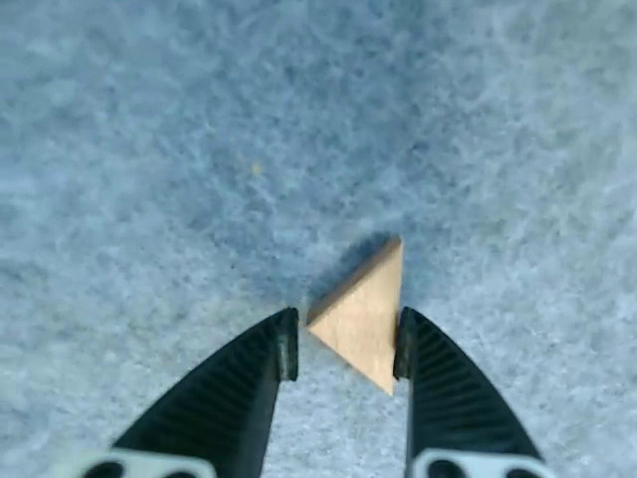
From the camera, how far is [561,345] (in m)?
0.133

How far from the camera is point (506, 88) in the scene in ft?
0.342

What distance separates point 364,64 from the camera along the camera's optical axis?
0.333 ft

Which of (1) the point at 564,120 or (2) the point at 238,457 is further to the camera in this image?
(1) the point at 564,120

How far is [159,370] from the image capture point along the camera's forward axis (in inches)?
5.21

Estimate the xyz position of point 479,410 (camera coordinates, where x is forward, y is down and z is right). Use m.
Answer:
(0.087, 0.033, 0.029)

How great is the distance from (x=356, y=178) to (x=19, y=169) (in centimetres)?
8.1

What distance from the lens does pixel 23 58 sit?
0.099 meters

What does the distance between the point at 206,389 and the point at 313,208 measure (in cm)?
4.9

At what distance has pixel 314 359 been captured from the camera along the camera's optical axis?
13.2cm

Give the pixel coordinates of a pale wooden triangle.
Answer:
(363, 309)

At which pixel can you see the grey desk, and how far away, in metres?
(149, 149), 0.107 metres

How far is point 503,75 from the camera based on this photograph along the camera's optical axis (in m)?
0.103

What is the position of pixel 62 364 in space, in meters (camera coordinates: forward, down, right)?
(0.130, 0.036, -0.077)

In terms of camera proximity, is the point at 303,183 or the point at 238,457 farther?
the point at 303,183

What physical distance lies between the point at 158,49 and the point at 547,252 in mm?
108

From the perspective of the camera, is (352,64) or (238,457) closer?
(238,457)

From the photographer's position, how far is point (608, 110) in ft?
0.351

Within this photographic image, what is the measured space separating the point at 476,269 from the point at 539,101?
45 mm
